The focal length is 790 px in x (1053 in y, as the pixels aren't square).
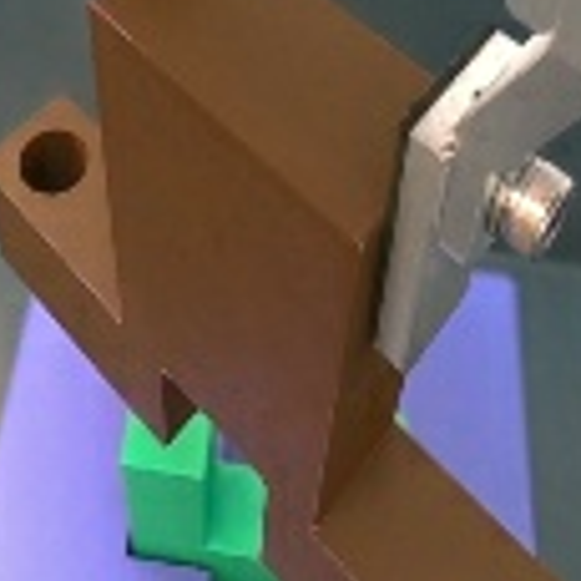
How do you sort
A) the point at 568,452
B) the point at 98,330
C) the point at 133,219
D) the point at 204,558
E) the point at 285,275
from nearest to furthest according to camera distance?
the point at 285,275, the point at 133,219, the point at 98,330, the point at 204,558, the point at 568,452

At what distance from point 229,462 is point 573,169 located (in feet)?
0.76

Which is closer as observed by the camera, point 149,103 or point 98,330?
point 149,103

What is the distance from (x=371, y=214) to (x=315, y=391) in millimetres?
33

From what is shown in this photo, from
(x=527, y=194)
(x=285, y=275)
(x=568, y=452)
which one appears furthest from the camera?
(x=568, y=452)

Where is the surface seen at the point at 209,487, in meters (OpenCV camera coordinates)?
(-0.031, 0.056, 0.297)

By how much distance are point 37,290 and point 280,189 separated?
5.16 inches

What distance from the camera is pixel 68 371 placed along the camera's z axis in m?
0.35

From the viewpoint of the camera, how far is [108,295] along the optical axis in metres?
0.20

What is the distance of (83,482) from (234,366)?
0.617 feet

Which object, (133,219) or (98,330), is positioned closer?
(133,219)

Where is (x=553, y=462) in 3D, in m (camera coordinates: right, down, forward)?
(0.134, 0.067, 0.411)

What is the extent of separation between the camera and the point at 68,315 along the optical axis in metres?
0.22

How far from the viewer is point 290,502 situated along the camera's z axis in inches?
6.60

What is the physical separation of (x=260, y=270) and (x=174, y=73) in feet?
0.09

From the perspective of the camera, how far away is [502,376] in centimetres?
36.7

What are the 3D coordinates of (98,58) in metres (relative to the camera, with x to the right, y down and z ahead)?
(-0.035, -0.031, 0.141)

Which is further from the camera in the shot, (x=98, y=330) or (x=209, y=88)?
(x=98, y=330)

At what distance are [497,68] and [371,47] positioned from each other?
0.090ft

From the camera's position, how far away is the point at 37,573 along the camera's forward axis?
0.995 feet

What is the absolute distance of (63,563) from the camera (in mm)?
306

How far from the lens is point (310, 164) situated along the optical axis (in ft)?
0.39

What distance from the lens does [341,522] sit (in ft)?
0.56
